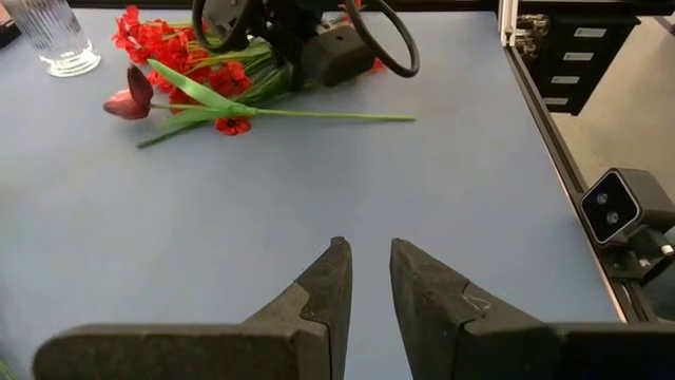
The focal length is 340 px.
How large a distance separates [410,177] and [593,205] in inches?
5.59

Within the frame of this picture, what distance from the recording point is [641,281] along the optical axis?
235mm

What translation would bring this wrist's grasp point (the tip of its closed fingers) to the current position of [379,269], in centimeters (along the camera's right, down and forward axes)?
(1.8, 3.7, 14.3)

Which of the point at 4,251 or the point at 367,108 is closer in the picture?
the point at 4,251

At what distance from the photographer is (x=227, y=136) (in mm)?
355

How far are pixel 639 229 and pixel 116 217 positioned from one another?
397mm

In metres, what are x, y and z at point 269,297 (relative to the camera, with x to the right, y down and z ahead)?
(-0.050, 0.073, 0.241)

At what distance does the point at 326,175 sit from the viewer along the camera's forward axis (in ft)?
1.035

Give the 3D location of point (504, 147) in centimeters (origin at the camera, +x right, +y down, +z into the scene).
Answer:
(16.2, -4.5, 33.6)

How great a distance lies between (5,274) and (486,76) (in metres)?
0.507

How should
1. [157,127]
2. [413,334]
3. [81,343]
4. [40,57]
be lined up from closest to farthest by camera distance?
[81,343], [413,334], [157,127], [40,57]

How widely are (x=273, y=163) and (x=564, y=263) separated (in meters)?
0.257

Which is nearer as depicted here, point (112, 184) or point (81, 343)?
point (81, 343)

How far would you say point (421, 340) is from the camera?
2.98 inches

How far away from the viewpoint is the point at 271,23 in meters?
0.309

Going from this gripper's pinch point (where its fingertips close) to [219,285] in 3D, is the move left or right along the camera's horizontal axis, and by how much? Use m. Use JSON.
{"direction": "left", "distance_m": 0.098}

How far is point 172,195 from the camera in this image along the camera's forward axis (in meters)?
0.304

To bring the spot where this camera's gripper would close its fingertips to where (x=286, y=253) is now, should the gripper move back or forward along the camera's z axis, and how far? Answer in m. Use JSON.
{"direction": "forward", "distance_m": 0.154}

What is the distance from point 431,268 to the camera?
8.2 cm

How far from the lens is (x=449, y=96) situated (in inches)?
15.46

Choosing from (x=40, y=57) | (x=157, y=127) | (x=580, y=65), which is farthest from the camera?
(x=580, y=65)

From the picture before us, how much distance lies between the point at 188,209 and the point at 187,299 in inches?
3.29

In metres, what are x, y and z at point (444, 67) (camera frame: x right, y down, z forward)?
(0.133, -0.161, 0.434)

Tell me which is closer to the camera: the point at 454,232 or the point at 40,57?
the point at 454,232

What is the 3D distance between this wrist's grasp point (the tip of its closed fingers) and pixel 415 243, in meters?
0.166

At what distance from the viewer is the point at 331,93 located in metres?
0.400

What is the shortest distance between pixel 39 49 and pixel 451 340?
0.575 m
